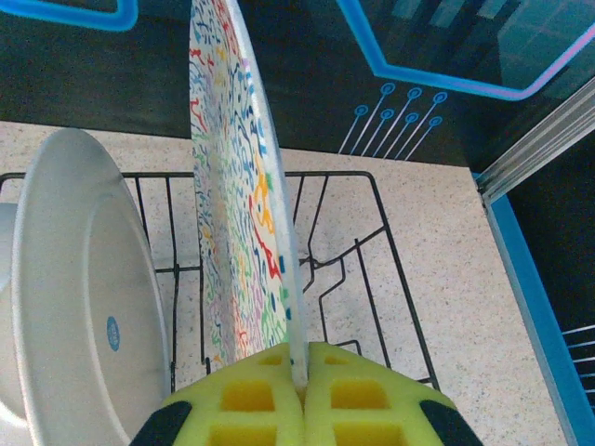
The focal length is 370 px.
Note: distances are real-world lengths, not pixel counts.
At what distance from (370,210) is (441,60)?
201 millimetres

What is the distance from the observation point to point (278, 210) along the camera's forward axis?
74mm

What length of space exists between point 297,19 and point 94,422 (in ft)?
1.181

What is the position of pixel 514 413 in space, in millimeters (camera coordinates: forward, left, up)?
(421, -253, -219)

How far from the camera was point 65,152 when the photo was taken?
0.190m

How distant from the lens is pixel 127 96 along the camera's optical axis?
1.364 feet

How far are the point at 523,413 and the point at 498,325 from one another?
102mm

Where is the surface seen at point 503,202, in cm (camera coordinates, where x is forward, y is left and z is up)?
(59.4, -33.6, 4.0)

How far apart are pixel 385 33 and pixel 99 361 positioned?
381mm

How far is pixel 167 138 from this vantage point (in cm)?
47.4

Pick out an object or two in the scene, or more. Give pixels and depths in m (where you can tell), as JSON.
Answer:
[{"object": "white plate", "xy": [79, 308], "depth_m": 0.162}, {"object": "speckled plate", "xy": [237, 214]}]

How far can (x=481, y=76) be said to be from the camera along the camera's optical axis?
0.434 m

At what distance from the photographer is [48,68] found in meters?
0.376

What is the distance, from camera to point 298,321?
0.234 ft

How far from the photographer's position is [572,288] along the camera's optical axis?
1.607 ft

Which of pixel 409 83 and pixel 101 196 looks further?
pixel 409 83

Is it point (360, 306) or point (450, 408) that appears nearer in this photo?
point (450, 408)
